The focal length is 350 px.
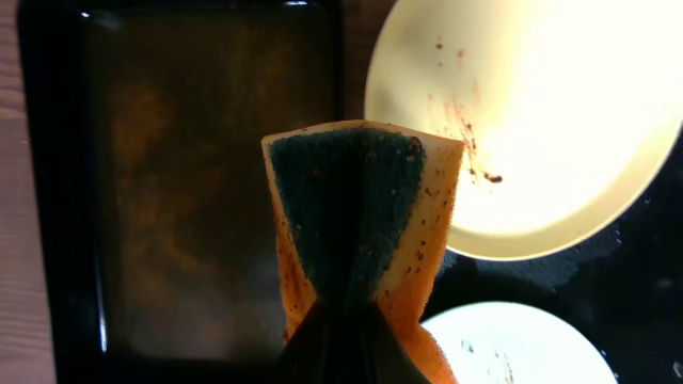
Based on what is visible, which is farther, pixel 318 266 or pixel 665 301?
pixel 665 301

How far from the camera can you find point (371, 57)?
0.723 feet

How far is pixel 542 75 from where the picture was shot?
211 mm

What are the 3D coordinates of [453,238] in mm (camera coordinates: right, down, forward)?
(71, 30, 228)

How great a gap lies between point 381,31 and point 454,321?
195 millimetres

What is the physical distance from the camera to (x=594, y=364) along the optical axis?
0.238 meters

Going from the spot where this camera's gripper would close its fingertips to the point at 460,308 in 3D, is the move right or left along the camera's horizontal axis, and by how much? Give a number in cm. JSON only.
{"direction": "right", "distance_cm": 7.7}

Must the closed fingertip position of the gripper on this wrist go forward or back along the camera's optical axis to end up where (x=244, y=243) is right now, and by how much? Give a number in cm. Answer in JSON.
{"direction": "forward", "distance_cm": 14.5}

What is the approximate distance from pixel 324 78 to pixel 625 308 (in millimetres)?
256

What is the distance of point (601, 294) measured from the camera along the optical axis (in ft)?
0.766

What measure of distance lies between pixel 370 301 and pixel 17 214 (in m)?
0.296

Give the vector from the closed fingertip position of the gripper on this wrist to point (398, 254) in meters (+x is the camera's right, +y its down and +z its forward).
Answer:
(0.015, -0.018, -0.007)

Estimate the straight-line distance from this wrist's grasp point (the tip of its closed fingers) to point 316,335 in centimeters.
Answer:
2.6

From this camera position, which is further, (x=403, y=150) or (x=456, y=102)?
(x=456, y=102)

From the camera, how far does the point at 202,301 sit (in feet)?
0.808

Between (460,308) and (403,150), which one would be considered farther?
(460,308)

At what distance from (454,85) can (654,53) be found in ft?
0.369

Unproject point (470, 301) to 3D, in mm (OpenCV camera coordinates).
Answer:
(87, 75, 239)

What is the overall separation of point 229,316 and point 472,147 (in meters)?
0.203

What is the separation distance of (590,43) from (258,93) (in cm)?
20.4

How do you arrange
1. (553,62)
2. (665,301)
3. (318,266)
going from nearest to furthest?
(318,266)
(553,62)
(665,301)

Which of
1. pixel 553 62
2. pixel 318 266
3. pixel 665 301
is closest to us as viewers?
pixel 318 266

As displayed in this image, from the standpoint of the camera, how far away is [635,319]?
0.235m

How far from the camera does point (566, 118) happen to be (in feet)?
0.686

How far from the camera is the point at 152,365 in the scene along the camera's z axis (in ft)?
0.828

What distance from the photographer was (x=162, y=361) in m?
0.252

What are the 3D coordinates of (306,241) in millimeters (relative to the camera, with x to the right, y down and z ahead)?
(-9, 12, 83)
